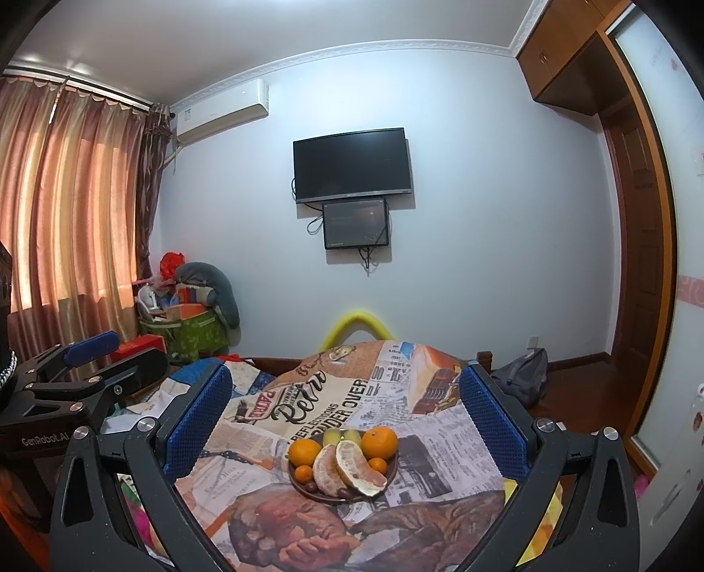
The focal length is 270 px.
Operator: What is the depth value of the point at (x=480, y=328)?
(a) 0.42 m (b) 3.26 m (c) 1.65 m (d) 0.83 m
Robot: (c) 1.65 m
Operator: What's the distance from my viewpoint to the point at (x=403, y=144)?
(a) 0.71 m (b) 1.48 m
Robot: (b) 1.48 m
Operator: Looking at this photo, what's the depth of the point at (x=496, y=355)?
(a) 4.76 m (b) 0.98 m (c) 2.81 m (d) 1.66 m
Robot: (d) 1.66 m
Operator: Between the point at (x=183, y=148) and the point at (x=496, y=487), what's closest to the camera?
(a) the point at (x=496, y=487) (b) the point at (x=183, y=148)
Robot: (a) the point at (x=496, y=487)
